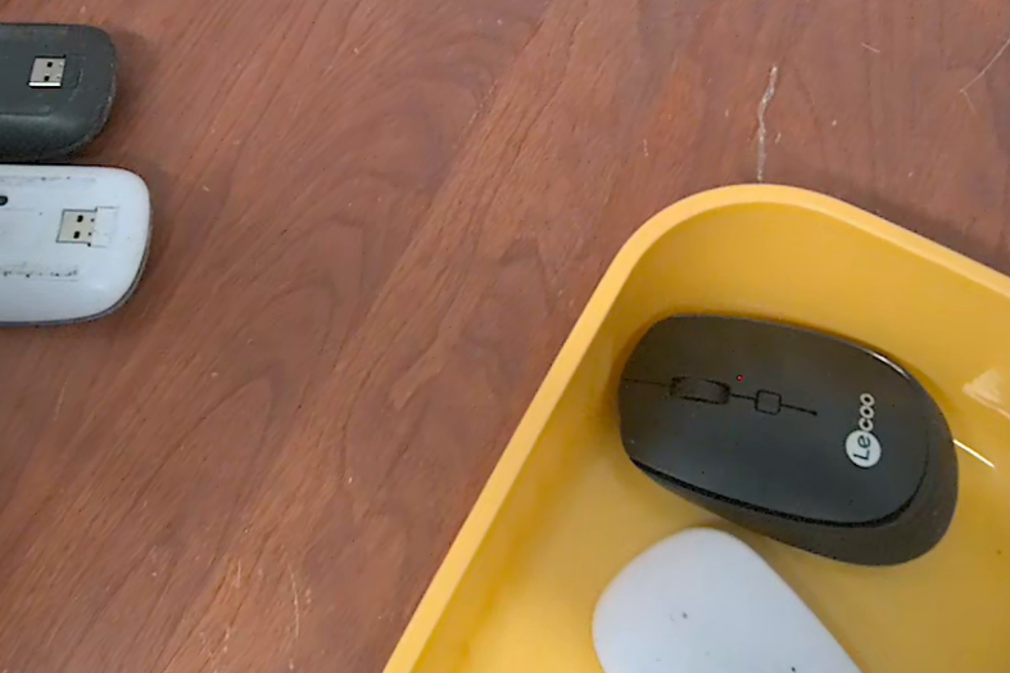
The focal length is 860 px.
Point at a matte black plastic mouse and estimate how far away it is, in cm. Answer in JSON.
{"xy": [777, 423], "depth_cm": 25.0}
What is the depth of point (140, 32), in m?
0.374
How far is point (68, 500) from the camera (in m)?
0.287
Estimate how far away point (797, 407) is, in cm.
25.0
